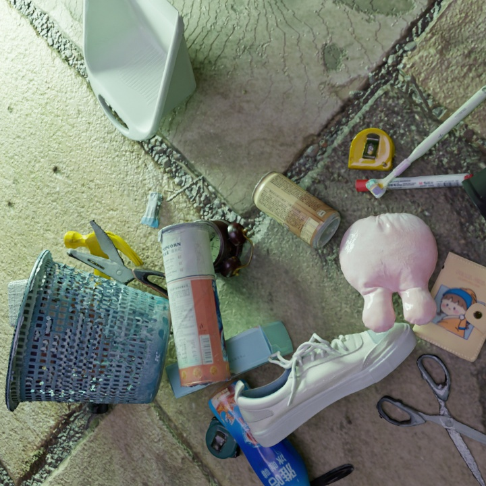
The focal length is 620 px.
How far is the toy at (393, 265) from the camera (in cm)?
77.4
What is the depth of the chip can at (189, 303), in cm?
83.7
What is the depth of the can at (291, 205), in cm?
84.9
